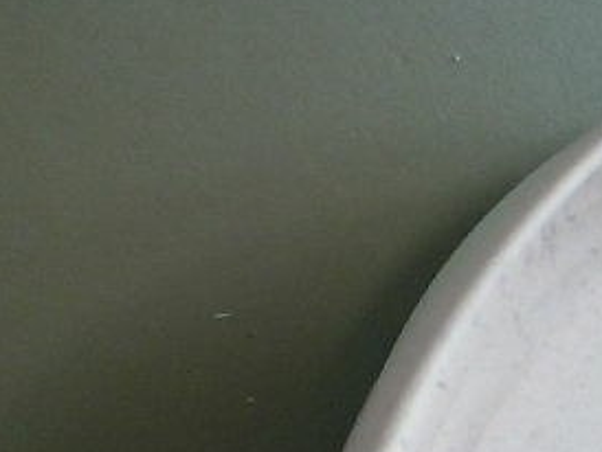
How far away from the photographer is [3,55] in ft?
0.65

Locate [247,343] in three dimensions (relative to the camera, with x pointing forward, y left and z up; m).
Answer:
(0.232, 0.012, -0.027)

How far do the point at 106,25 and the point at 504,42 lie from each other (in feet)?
0.32

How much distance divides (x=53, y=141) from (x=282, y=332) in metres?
0.07

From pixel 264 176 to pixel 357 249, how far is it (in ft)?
0.10

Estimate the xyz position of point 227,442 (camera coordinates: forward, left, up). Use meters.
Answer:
(0.234, 0.017, -0.050)

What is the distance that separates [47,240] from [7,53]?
3.9 centimetres

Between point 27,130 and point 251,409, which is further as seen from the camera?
point 251,409

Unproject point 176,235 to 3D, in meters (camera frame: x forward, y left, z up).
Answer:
(0.220, 0.027, -0.002)

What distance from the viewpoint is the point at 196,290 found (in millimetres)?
224

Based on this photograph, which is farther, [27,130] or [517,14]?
[517,14]

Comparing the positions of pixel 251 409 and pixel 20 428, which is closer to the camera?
pixel 20 428

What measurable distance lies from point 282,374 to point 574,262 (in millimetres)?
69

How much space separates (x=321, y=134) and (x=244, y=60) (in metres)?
0.03

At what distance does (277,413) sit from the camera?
0.24 meters

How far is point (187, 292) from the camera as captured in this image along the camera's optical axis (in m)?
0.22

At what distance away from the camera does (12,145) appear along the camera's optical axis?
20.1 centimetres

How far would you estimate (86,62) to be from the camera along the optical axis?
0.673ft

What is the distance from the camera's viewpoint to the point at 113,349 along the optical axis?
8.60 inches

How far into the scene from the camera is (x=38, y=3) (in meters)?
0.20

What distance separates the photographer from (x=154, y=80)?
212 millimetres
